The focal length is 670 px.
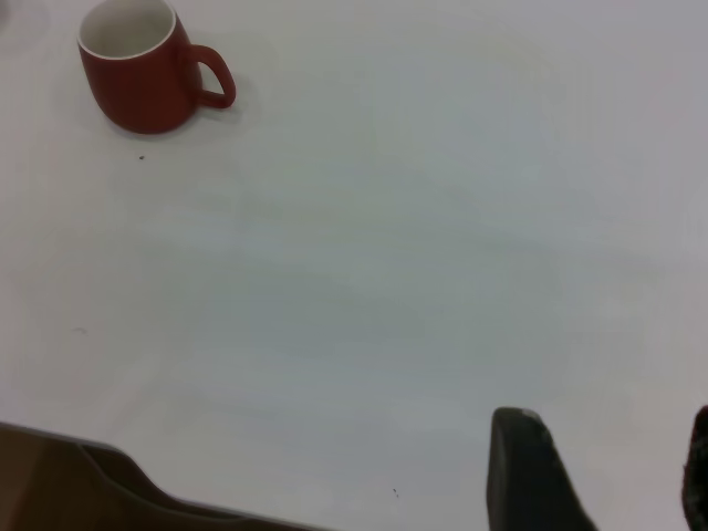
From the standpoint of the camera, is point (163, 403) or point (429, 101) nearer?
point (163, 403)

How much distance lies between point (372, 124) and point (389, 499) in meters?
0.32

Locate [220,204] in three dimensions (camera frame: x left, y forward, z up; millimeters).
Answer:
(106, 560, 56)

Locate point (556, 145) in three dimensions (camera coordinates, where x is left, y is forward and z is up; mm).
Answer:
(-179, 579, 108)

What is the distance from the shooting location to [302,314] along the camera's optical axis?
508mm

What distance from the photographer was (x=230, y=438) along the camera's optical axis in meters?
0.46

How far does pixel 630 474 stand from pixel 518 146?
10.94 inches

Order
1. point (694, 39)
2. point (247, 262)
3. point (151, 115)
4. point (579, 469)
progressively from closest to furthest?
point (579, 469), point (247, 262), point (151, 115), point (694, 39)

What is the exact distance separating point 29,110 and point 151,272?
21.7cm

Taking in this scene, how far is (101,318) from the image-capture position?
1.680ft

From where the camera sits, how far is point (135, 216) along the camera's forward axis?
0.56 m

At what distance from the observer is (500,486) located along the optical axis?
0.11 meters

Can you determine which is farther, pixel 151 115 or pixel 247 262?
pixel 151 115

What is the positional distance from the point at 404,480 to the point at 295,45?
41.5cm

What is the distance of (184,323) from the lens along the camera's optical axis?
19.98 inches

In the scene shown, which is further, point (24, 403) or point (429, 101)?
point (429, 101)

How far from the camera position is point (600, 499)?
1.437 feet

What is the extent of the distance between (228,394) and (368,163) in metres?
0.23

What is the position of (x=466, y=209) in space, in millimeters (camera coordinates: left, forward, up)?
(-97, 550, 50)

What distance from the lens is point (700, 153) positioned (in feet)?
1.87

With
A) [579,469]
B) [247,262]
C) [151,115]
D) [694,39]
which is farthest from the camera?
[694,39]

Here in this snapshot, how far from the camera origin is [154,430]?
1.537 feet

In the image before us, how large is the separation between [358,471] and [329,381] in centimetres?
6.7
